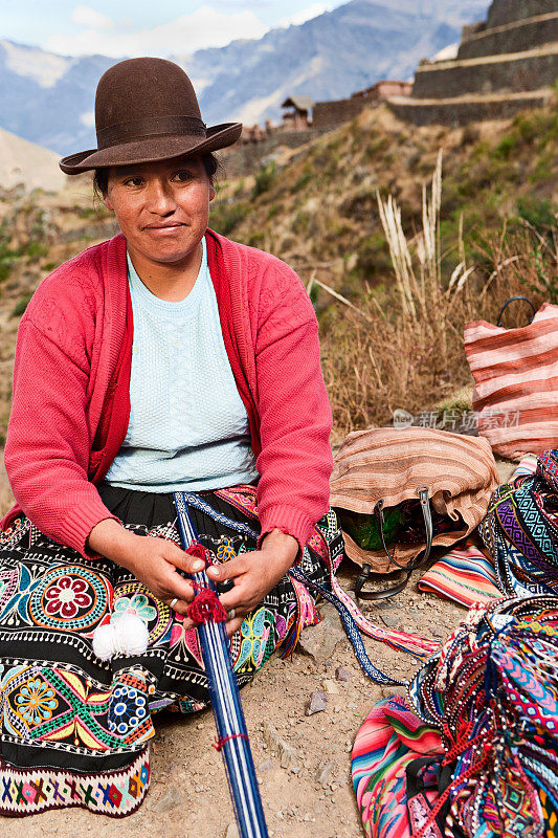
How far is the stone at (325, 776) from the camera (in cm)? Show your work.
Opposite edges: (329, 761), (320, 787)
True span ≈ 5.9 cm
Span in pixels = √((329 − 320)² + (787 − 761)²) = 28 px
Focal length ≈ 650 px
Distance = focal length × true span ÷ span in pixels = 650 × 5.9 ÷ 28 = 137.0 cm
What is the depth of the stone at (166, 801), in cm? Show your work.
Opposite edges: (150, 810), (178, 788)
True span ≈ 7.5 cm
Span in pixels = √((178 − 150)² + (810 − 788)²) = 36 px
Distance = focal length × true span ÷ span in pixels = 650 × 7.5 ÷ 36 = 135.4 cm
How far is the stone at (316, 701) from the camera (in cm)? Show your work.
Opposite edges: (316, 690), (316, 713)
True span ≈ 5.7 cm
Span in pixels = 713 − 690 = 23 px
Distance = focal length × true span ÷ span in pixels = 650 × 5.7 ÷ 23 = 161.1 cm
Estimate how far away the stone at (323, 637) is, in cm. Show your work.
Opposite edges: (299, 649), (341, 626)
True span ≈ 13.1 cm
Span in pixels = √((341 − 299)² + (649 − 626)²) = 48 px
Distance = focal length × true span ÷ span in pixels = 650 × 13.1 ÷ 48 = 177.4 cm
